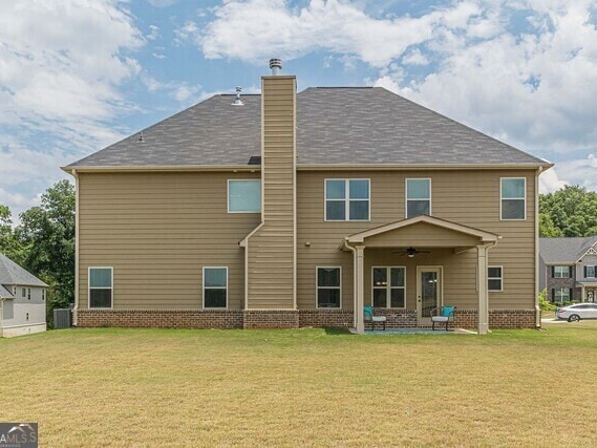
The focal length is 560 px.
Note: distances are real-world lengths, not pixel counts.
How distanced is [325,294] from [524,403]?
10761 millimetres

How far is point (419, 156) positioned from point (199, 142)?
7235 millimetres

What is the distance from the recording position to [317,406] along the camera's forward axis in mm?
6606

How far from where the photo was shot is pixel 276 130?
1711 centimetres

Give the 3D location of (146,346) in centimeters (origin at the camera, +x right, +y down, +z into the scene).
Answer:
(-345, 278, 1264)

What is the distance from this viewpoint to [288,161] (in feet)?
56.1

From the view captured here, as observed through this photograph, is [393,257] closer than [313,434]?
No

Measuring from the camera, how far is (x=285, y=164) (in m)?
17.1

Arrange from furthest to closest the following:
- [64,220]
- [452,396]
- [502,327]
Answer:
[64,220]
[502,327]
[452,396]

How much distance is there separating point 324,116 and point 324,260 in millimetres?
5480

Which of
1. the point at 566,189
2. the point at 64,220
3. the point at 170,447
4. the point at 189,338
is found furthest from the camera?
the point at 566,189

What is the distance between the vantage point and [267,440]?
533cm

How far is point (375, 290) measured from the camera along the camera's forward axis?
1752cm

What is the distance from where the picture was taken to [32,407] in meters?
6.56

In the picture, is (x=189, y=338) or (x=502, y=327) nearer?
(x=189, y=338)

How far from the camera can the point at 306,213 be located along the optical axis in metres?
17.6

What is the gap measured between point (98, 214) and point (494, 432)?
594 inches

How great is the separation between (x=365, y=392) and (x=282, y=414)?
1.58 metres

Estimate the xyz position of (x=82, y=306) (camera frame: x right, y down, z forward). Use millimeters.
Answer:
(-6916, 2651, 17853)

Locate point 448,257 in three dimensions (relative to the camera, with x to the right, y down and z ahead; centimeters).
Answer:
(472, 105, 1755)

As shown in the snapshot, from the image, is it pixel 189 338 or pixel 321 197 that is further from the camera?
pixel 321 197

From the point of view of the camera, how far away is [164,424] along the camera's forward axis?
19.2ft

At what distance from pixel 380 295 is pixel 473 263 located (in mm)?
3094
